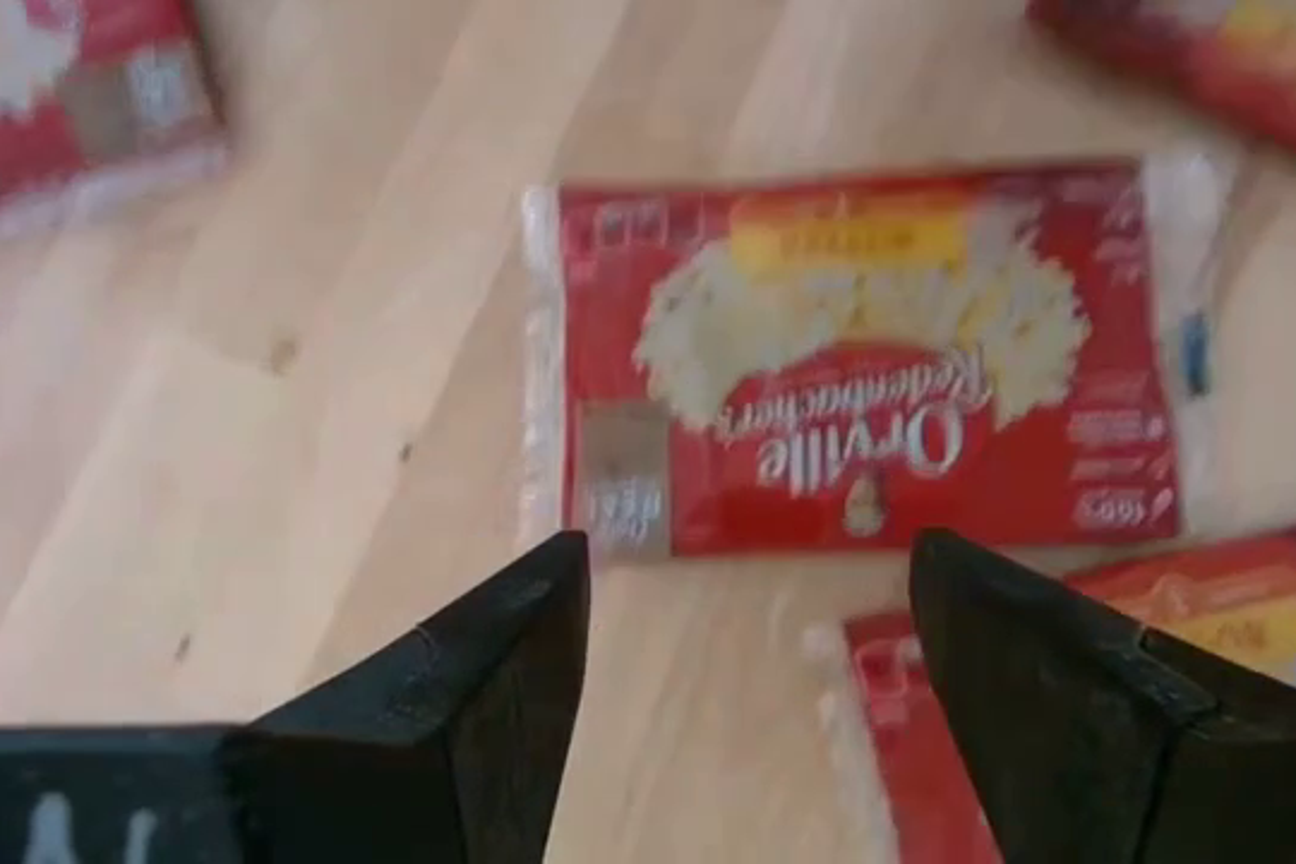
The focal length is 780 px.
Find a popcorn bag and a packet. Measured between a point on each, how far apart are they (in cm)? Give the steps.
Popcorn bag: pixel (853, 361), depth ≈ 20.9 cm
Packet: pixel (63, 106), depth ≈ 23.8 cm
Offset across the image ≈ 25.1 cm
Depth offset = 23.8 - 20.9 = 2.9 cm
Distance = sqrt(offset across the image^2 + depth offset^2) = sqrt(25.1^2 + 2.9^2) = 25.3 cm
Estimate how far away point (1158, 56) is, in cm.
21.5
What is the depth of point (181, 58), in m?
0.238
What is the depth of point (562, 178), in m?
0.235
